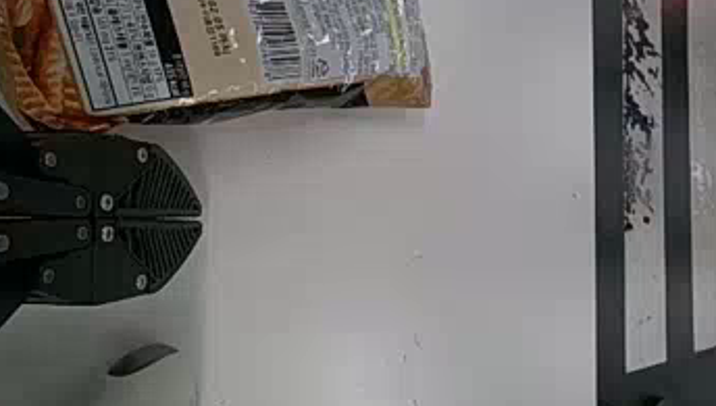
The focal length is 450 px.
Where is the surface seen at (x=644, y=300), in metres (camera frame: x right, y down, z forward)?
(1.299, 0.446, 2.090)

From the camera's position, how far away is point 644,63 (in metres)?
2.203

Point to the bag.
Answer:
(221, 38)

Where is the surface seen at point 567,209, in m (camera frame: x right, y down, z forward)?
(0.171, 0.005, 0.377)

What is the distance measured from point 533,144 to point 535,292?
0.113 metres

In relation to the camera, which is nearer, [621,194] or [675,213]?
[621,194]

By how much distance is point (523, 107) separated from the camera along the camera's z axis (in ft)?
1.145

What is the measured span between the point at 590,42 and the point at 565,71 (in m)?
0.055

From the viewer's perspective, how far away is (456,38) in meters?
0.310

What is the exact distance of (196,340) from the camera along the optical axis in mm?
197

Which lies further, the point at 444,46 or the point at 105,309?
the point at 444,46

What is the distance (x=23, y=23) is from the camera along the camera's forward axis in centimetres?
15.6

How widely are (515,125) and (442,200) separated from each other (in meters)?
0.098

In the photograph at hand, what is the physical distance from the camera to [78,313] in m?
0.173

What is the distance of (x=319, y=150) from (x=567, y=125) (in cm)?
24.4

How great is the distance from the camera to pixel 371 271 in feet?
0.839

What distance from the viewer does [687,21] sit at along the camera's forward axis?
2530 millimetres

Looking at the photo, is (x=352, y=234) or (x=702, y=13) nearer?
(x=352, y=234)
